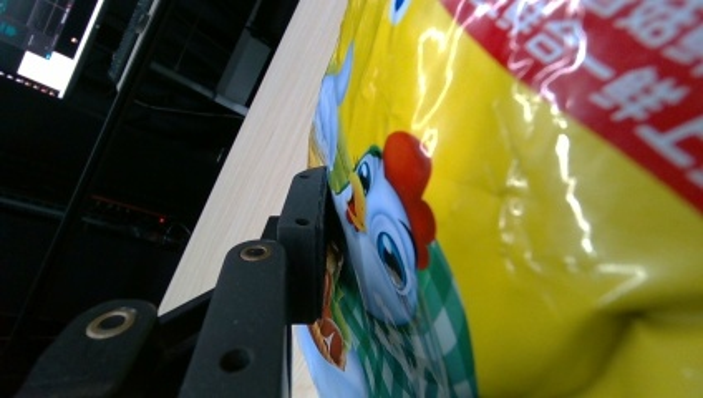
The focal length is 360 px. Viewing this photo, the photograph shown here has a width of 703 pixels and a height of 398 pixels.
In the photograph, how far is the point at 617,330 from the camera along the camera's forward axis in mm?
45

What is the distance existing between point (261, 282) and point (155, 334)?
21 mm

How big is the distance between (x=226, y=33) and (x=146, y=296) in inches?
50.27

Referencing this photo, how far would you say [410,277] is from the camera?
69 millimetres

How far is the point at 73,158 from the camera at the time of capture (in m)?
1.509

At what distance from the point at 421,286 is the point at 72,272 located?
1.574 m

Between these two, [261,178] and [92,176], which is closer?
[261,178]

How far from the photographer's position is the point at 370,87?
0.079m

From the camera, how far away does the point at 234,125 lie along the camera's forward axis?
6.187 feet

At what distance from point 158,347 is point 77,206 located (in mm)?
1315

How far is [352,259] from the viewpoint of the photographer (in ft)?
0.300

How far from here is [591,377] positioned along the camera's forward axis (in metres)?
0.049

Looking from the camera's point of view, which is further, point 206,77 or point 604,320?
point 206,77

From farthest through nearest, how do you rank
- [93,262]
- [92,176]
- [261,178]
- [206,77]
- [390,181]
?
[206,77] → [93,262] → [92,176] → [261,178] → [390,181]

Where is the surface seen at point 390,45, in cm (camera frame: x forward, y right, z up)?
(7.2, 0.8, 3.1)

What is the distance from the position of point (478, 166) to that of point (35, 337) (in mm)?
1532

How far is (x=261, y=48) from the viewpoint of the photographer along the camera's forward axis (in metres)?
1.549

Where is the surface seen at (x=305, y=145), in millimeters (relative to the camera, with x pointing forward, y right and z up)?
(364, -44, 54)

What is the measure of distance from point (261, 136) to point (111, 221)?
1.718 metres

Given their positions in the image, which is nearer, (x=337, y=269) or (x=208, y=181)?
(x=337, y=269)

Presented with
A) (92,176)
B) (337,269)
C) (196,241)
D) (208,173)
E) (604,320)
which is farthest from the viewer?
(208,173)

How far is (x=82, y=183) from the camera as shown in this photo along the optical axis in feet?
3.602

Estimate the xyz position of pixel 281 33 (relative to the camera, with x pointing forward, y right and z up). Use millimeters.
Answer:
(1136, -217, 523)
